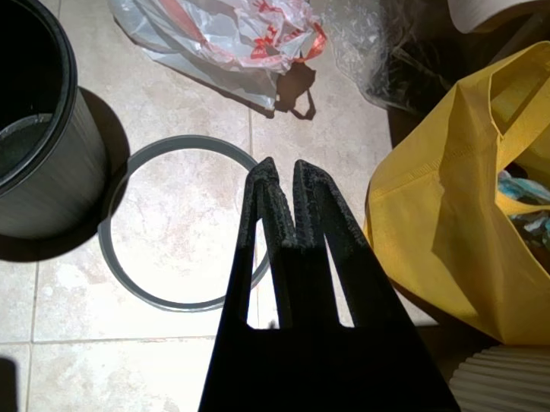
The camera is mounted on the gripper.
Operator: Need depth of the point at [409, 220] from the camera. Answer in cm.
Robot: 62 cm.
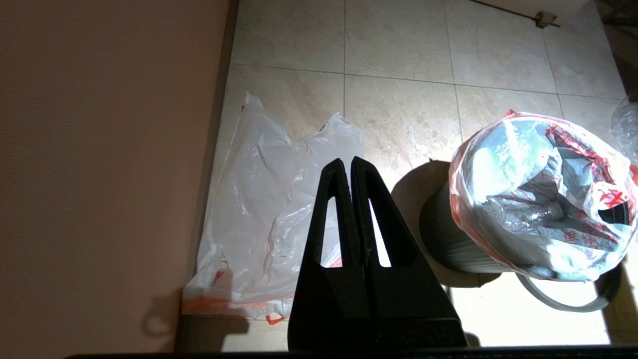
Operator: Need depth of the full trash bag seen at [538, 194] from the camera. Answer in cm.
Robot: 49 cm.
